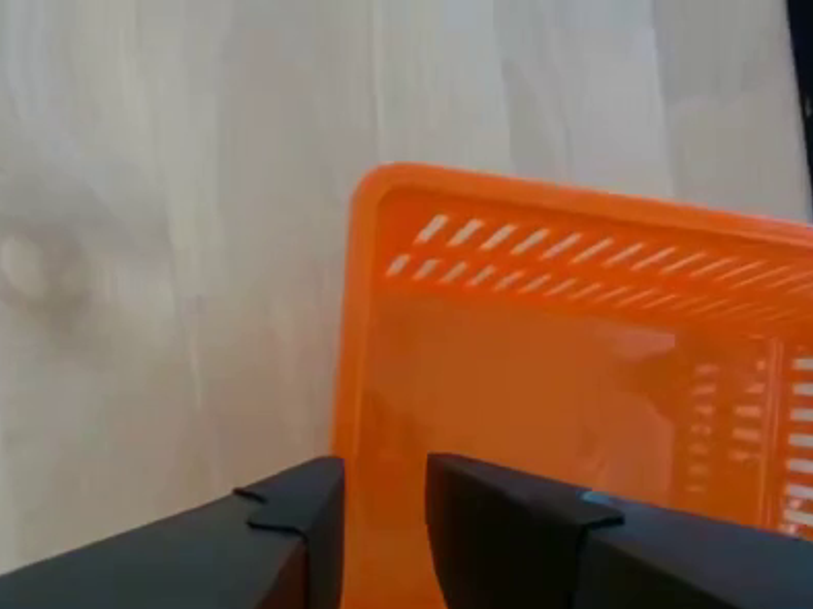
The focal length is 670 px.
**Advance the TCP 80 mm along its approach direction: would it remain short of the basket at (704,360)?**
yep

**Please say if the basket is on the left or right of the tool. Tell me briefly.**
right

